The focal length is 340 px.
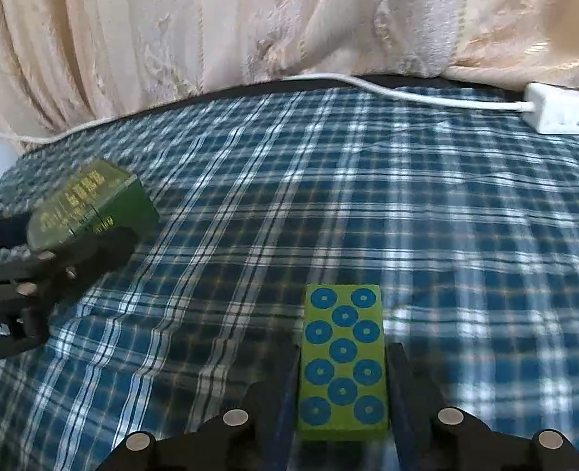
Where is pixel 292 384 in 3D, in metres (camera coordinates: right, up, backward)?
(0.000, -0.044, -0.092)

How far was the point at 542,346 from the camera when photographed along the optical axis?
0.376 feet

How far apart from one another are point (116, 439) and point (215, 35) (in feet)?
1.419

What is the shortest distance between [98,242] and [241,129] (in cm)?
21.9

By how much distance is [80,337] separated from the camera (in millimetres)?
175

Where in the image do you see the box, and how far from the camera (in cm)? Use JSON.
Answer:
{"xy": [89, 205], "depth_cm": 14.0}

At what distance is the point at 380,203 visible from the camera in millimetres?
205

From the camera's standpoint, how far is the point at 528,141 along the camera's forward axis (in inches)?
9.25

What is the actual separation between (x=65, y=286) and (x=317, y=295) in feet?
0.340

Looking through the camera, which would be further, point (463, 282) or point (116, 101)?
point (116, 101)

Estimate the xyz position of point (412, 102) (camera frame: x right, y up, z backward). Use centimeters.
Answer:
(12.1, 14.1, -31.1)

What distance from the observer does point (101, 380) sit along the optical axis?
151 millimetres

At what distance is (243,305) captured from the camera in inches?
6.68

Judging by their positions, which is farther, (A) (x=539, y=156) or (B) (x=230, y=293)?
(A) (x=539, y=156)

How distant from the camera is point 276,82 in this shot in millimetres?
410

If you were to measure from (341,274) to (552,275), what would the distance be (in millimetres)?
117

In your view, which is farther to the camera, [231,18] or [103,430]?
[231,18]

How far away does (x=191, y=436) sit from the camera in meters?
0.069
